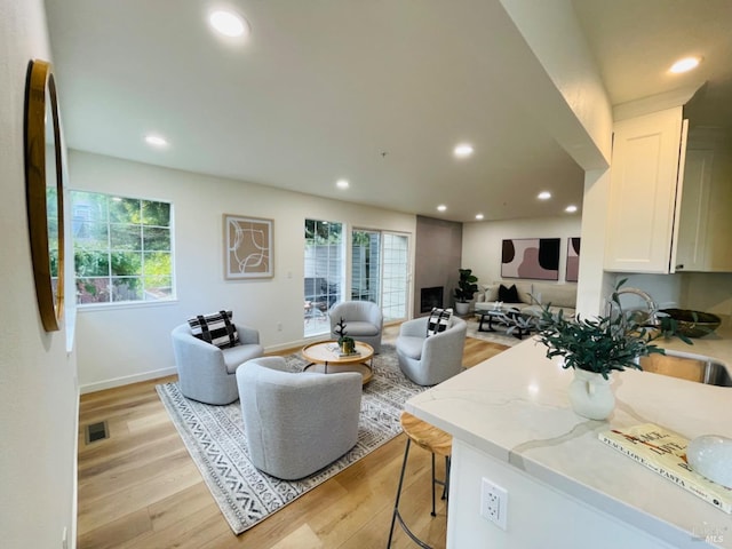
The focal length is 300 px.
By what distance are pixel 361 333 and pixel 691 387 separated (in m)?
3.12

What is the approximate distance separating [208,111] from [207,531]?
8.26 ft

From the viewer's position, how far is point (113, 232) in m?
3.12

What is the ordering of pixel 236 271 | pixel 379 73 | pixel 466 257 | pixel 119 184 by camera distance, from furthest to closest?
pixel 466 257 > pixel 236 271 > pixel 119 184 > pixel 379 73

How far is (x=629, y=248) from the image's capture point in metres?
1.98

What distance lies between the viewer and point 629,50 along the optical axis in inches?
59.0

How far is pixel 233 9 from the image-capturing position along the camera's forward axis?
3.96 feet

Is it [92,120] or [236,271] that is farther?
[236,271]

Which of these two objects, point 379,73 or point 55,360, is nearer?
point 55,360

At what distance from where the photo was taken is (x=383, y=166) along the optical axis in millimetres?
3215

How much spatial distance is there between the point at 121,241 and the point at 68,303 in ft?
3.78

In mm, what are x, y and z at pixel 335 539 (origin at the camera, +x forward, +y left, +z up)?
(1530, 155, -1355)

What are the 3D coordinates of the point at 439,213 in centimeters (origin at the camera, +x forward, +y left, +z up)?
(633, -156, 130)

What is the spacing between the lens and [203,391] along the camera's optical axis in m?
2.77

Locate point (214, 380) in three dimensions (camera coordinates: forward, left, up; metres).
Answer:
(2.71, 1.37, -0.96)

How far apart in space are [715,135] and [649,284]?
3.76ft

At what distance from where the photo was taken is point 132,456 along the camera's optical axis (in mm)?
2102

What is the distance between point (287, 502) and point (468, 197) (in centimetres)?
446

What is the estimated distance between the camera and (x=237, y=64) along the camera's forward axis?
5.08ft

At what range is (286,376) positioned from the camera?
6.00ft

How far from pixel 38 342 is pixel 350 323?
3552mm

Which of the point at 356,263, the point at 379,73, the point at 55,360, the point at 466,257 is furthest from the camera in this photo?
the point at 466,257

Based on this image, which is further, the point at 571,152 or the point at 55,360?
the point at 571,152
